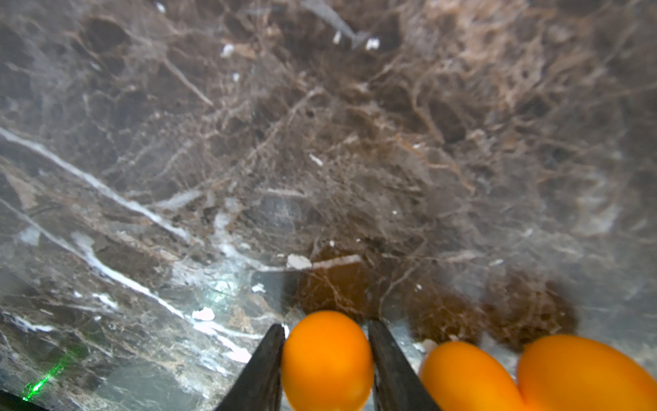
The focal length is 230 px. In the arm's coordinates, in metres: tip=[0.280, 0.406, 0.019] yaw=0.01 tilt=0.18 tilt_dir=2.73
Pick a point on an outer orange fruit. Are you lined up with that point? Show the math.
Outer orange fruit: pixel (327, 365)
Spot straight below the gripper: (328, 336)
Error right in the image ≈ 0.002 m
Error up in the image ≈ 0.010 m (as if seen from straight overhead; perspective puts the point's pixel below the landing spot)
Image right, in the arm's axes = (cos(yaw), sin(yaw)) = (cos(0.01), sin(0.01)) = (1.000, 0.010)
Image up, in the arm's axes = (-sin(yaw), cos(yaw)) = (-0.010, 1.000)
Move = error right × image right + error up × image up = 0.002 × (1.000, 0.010) + 0.010 × (-0.010, 1.000) = (0.002, 0.010) m
Target = tip + move = (0.280, 0.406) + (0.002, 0.010) = (0.282, 0.416) m
Length of the move = √(0.002² + 0.010²) = 0.010 m
Lined up (within 0.02 m)? 0.010 < 0.02, so yes
